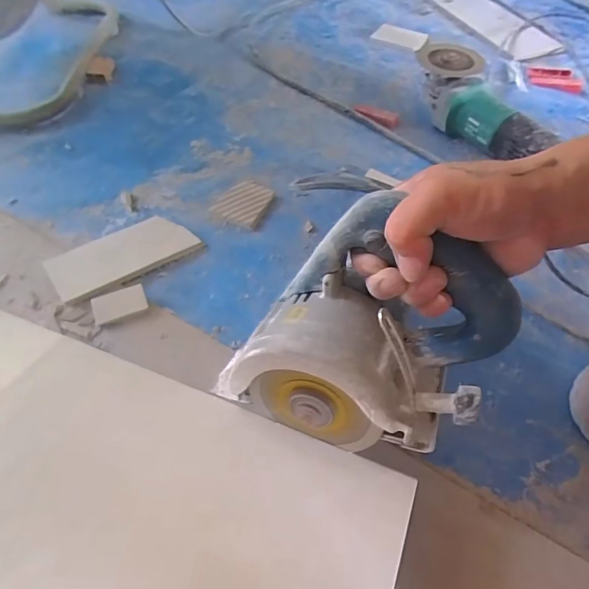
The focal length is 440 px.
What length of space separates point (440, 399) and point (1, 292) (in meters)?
0.454

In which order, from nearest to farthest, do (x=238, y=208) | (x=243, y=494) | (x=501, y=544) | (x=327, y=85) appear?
(x=243, y=494) < (x=501, y=544) < (x=238, y=208) < (x=327, y=85)

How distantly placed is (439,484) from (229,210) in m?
0.381

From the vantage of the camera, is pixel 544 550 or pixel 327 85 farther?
pixel 327 85

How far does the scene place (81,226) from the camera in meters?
0.535

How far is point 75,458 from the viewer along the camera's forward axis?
31.9cm

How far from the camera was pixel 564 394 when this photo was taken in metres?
0.414

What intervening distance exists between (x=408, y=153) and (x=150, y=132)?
37.9 centimetres

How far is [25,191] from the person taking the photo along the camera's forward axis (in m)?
0.569

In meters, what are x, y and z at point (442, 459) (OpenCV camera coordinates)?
(0.129, 0.144, 0.383)

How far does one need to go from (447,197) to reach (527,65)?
2.345 ft

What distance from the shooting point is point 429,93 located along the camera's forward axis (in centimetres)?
65.4

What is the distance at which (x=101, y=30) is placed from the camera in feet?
2.673

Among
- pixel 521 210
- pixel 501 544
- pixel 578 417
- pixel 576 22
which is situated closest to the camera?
pixel 521 210

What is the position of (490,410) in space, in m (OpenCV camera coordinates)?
(0.182, 0.108, 0.408)

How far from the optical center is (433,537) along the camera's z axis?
0.344 meters

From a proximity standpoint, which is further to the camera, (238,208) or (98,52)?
(98,52)

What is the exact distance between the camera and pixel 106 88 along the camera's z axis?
2.327ft

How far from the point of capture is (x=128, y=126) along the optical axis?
655mm

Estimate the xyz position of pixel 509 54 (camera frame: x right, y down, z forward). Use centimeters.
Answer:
(38.2, -42.6, 78.1)

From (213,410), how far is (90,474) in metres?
0.093

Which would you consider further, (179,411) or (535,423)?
(535,423)

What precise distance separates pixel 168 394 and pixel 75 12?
861 millimetres
